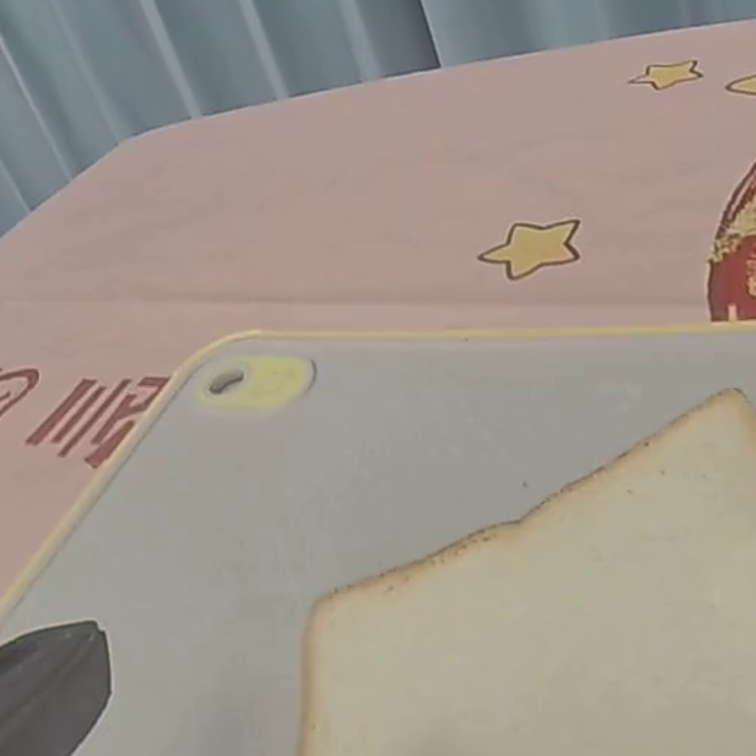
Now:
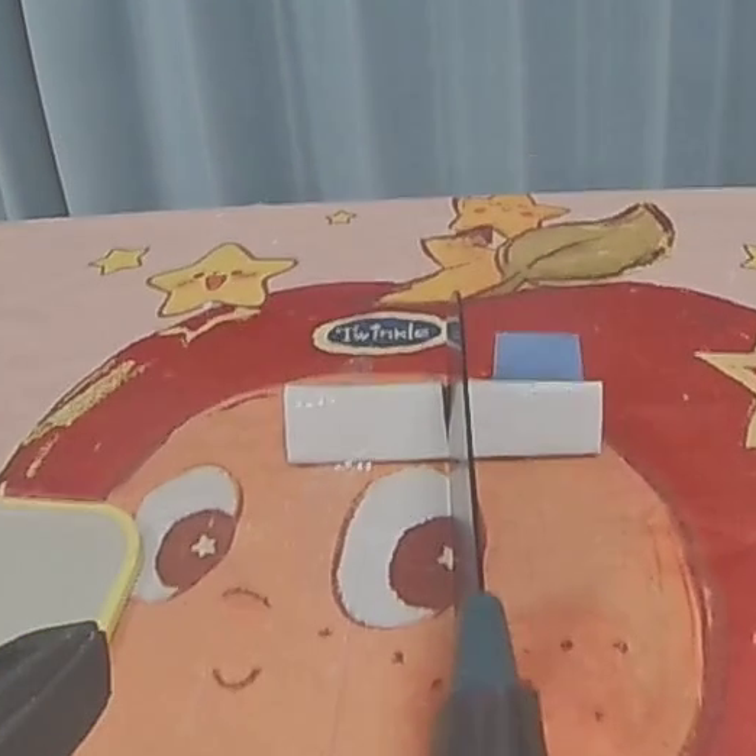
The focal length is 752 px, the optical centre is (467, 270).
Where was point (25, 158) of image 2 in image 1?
[393, 42]
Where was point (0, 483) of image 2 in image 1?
[722, 305]
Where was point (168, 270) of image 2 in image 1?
[747, 76]
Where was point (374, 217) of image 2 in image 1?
out of view
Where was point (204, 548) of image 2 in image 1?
out of view
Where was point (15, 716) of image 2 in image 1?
on the gripper
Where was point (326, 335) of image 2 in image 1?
out of view
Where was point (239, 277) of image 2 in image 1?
out of view
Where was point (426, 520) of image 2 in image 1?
out of view
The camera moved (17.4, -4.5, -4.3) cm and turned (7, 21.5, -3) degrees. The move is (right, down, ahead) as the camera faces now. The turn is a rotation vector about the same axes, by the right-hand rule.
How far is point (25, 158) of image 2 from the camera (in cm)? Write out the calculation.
In image 1: (393, 42)
Lens distortion: too large to triangulate
Depth ≈ 96.0 cm
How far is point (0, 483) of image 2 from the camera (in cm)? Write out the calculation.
In image 1: (722, 305)
Lens distortion: too large to triangulate
Depth ≈ 26.1 cm
